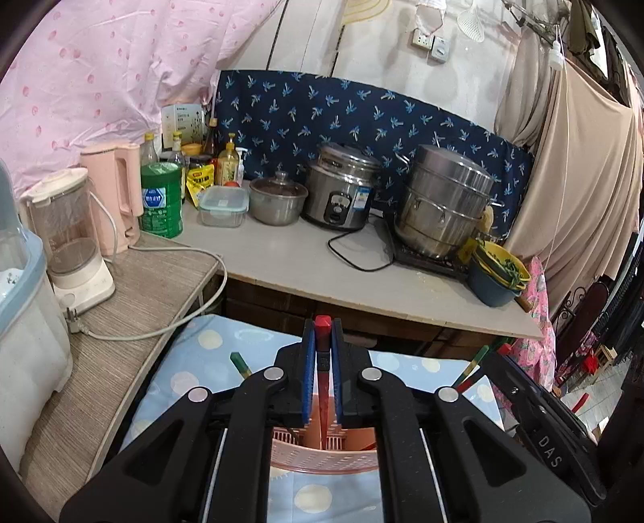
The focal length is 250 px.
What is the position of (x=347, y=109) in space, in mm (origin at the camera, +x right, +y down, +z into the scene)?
(95, -585, 823)

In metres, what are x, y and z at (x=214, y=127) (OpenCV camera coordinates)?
(-0.402, -0.495, 0.757)

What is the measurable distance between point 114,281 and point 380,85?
1.134 meters

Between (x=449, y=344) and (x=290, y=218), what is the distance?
704mm

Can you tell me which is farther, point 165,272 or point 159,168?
point 159,168

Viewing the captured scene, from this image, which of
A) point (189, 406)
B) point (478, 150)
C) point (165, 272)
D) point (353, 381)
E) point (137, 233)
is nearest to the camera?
point (189, 406)

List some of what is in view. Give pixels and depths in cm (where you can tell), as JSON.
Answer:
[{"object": "pink perforated utensil basket", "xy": [322, 459], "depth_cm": 20.6}, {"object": "red chopstick", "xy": [323, 386]}, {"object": "rice cooker", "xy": [342, 189], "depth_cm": 72.4}, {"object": "grey counter", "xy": [290, 258], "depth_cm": 62.9}, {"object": "blue polka-dot cloth", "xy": [193, 362], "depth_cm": 35.7}]

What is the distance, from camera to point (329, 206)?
753mm

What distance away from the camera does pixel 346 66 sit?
2.650 feet

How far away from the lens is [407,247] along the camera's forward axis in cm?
74.7

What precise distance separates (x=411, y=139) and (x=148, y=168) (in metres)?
0.912

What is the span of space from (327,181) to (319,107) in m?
0.373

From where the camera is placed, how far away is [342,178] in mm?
709

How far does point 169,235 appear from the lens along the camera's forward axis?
0.553 meters

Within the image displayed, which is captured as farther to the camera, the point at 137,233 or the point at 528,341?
the point at 528,341

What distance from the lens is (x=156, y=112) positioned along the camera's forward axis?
595 millimetres

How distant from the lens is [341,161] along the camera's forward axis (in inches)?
27.38

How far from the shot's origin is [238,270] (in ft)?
1.769
